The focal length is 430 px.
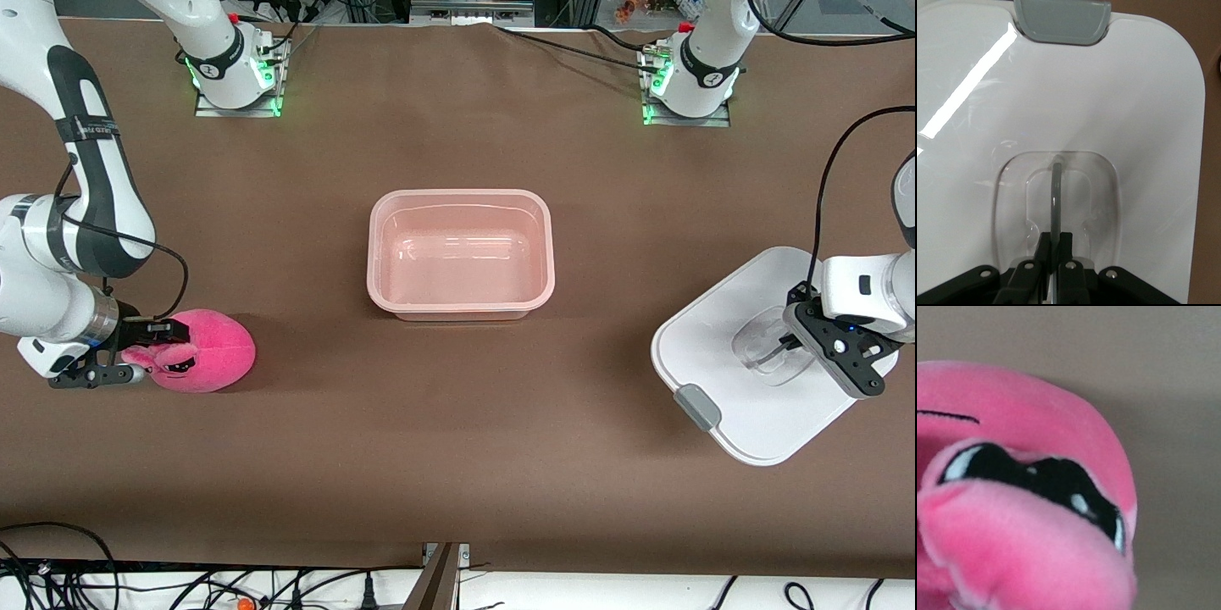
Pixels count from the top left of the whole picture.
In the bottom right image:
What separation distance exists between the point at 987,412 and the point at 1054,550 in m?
0.08

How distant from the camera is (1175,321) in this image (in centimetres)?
26.2

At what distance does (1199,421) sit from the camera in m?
0.28

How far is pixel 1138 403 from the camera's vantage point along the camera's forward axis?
0.895 feet

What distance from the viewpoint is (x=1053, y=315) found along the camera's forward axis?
0.25 meters

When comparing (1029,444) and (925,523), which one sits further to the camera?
(1029,444)

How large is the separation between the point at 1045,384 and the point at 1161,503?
110mm

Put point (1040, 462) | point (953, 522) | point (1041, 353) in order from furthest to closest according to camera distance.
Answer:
point (1041, 353)
point (1040, 462)
point (953, 522)

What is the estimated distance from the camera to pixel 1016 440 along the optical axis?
0.544ft

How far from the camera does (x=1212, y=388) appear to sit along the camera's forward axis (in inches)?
10.80

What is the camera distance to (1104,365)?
26.4 cm

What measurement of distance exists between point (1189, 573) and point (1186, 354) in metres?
0.14

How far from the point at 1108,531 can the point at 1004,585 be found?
3.4 centimetres

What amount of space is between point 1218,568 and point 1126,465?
10.7cm

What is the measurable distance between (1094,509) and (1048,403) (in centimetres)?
8.5

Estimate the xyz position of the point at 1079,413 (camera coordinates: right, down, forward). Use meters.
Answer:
(0.005, -0.023, 0.230)

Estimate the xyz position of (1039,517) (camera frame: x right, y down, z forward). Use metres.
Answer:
(-0.008, 0.015, 0.111)

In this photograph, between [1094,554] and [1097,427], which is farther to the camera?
[1097,427]

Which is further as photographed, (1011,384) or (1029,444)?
(1011,384)

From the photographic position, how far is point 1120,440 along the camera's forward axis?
0.28 m

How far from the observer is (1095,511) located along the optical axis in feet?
0.42

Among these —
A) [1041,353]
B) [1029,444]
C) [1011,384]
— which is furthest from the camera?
[1041,353]

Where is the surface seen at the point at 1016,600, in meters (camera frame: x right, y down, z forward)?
(-0.013, 0.034, 0.105)
